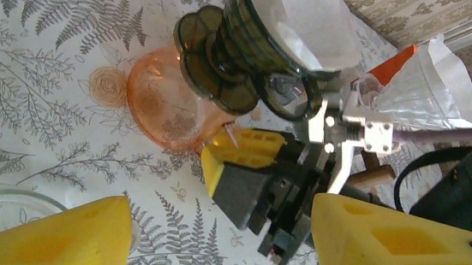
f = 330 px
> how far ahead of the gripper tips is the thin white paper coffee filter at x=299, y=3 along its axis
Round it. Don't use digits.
fourteen centimetres
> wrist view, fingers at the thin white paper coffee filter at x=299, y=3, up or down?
up
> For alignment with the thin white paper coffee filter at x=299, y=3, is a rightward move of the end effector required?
yes
